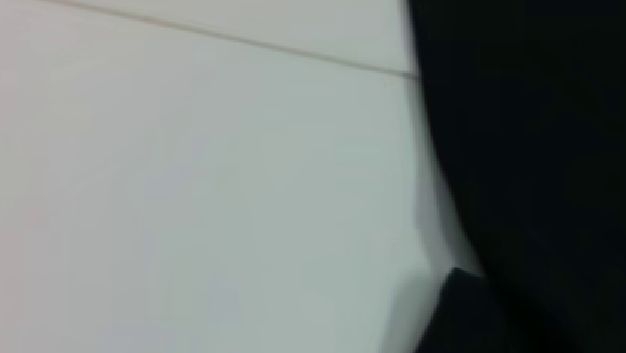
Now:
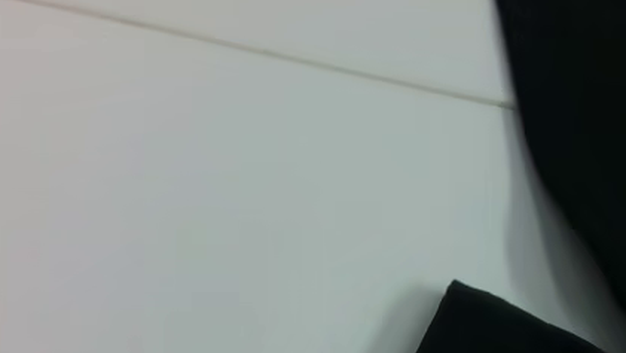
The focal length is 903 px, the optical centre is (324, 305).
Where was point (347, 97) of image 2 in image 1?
[240, 67]
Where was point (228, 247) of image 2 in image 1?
[104, 231]
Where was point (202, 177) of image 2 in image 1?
[78, 156]
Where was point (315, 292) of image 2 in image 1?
[201, 276]
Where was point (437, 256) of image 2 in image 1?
[334, 234]
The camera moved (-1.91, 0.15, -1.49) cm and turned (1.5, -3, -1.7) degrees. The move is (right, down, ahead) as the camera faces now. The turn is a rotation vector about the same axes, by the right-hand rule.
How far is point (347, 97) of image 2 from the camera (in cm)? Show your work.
Same point in image 1: (240, 67)
Lens distortion: small
With the camera's turn undone = (240, 67) rotated by (-1.5, 3, 1.7) degrees = (295, 91)
Disparity in x = 295 − 347 = -52 px
Pixels from centre = 295 − 324 = -29 px
Depth = (focal length × move right − pixels from centre × move ahead) ÷ disparity = (903 × (-1.91) − (-29) × (-1.49)) ÷ (-52) = (-1724.73 − 43.21) ÷ (-52) = -1767.94 ÷ (-52) = 34.0 cm
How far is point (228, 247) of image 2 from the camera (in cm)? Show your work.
Same point in image 1: (104, 231)
Lens distortion: small
With the camera's turn undone = (104, 231) rotated by (-1.5, 3, 1.7) degrees = (156, 250)
Disparity in x = 156 − 228 = -72 px
Pixels from centre = 156 − 324 = -168 px
Depth = (focal length × move right − pixels from centre × move ahead) ÷ disparity = (903 × (-1.91) − (-168) × (-1.49)) ÷ (-72) = (-1724.73 − 250.32) ÷ (-72) = -1975.05 ÷ (-72) = 27.4 cm
